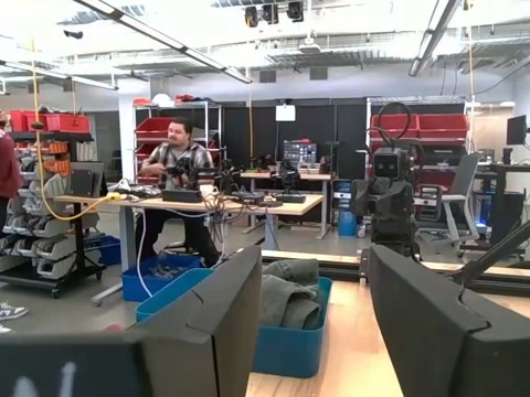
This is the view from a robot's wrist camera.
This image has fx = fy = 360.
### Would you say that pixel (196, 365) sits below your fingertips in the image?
Yes.

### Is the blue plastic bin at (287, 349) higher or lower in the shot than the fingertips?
The blue plastic bin at (287, 349) is lower in the shot.

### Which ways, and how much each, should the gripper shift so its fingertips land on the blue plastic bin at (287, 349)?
0.7 cm left, 25.5 cm down and 24.4 cm forward in the hand's frame.

